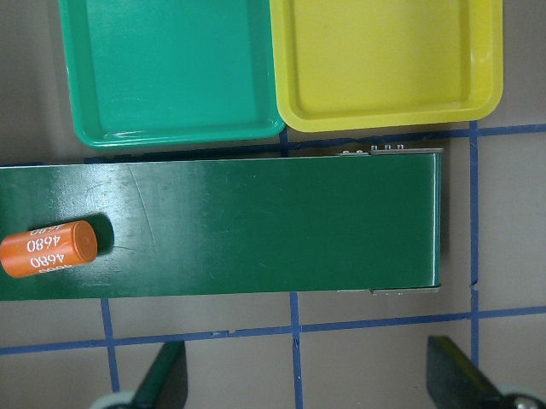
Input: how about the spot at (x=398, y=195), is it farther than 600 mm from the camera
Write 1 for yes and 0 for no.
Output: 0
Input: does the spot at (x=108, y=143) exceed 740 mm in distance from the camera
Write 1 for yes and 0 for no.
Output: 0
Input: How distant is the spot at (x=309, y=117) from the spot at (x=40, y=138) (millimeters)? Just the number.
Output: 335
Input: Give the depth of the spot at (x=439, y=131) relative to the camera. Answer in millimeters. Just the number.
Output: 495
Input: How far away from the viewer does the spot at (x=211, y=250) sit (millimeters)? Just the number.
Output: 438
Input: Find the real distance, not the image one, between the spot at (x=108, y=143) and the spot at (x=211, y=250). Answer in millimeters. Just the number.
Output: 181
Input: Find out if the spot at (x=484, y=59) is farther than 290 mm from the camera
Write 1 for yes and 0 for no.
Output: 1
